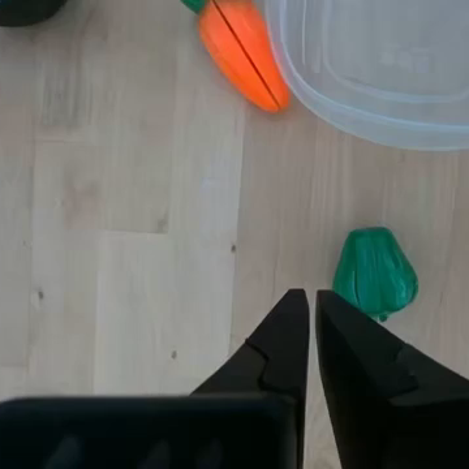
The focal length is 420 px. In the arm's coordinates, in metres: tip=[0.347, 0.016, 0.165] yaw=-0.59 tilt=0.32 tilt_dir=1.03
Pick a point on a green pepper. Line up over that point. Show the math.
Green pepper: at (374, 280)
Where the gripper would land: (296, 260)
Gap right in the picture ≈ 0.045 m
Gap up in the picture ≈ -0.010 m
Picture right, in the arm's axes = (cos(yaw), sin(yaw)) = (cos(-0.59), sin(-0.59)) = (0.831, -0.556)
Picture up, in the arm's axes = (-sin(yaw), cos(yaw)) = (0.556, 0.831)
Move = gap right · picture right + gap up · picture up = 0.045 · (0.831, -0.556) + (-0.010) · (0.556, 0.831) = (0.032, -0.033) m
New position = tip + move = (0.347, 0.016) + (0.032, -0.033) = (0.379, -0.017) m
Distance to move = √(0.032² + (-0.033)²) = 0.046 m
Lined up before moving (within 0.02 m)? 0.046 ≥ 0.02, so no
